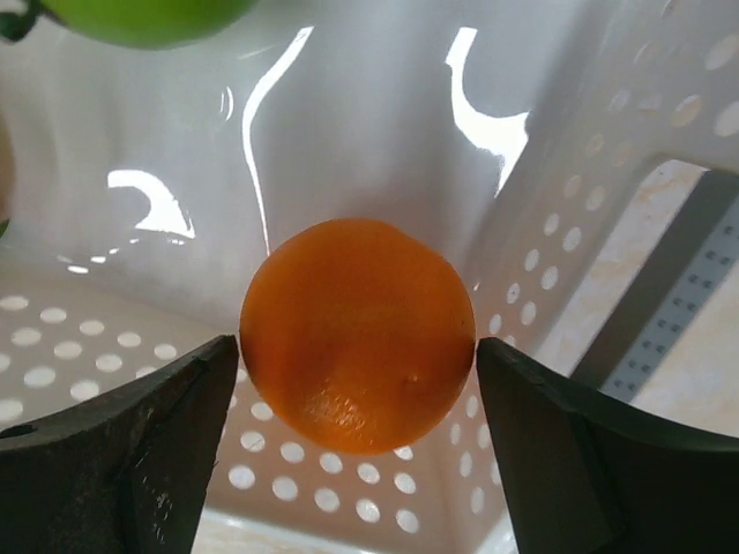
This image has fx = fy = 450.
The distance between the lens and the orange fruit @ <358, 334> is 123 mm.
Width-wise, the orange fruit @ <358, 334> comes in at 71 mm.
